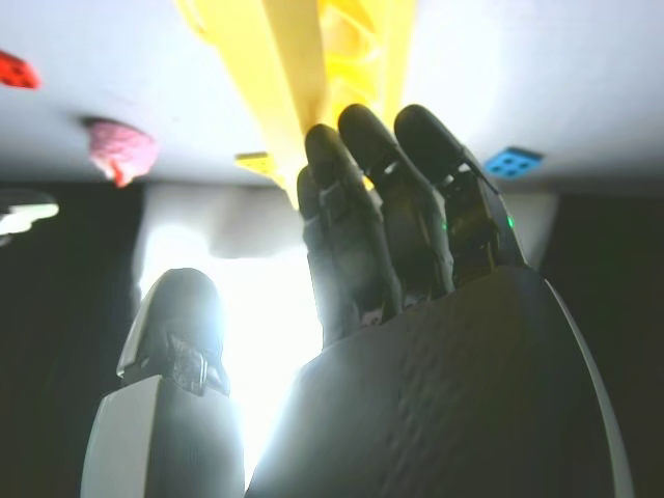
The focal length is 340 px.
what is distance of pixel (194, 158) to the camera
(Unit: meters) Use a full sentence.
The z-distance from the camera to pixel (194, 158) is 0.432 m.
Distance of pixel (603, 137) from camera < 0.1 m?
no
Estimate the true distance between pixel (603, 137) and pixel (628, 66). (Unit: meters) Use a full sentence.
The segment joining pixel (603, 137) and pixel (628, 66) has a length of 0.104 m.
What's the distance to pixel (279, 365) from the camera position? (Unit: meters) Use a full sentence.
The range from the camera to pixel (279, 365) is 0.473 m.
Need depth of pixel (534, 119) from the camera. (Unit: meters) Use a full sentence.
Pixel (534, 119) is at a depth of 0.312 m.
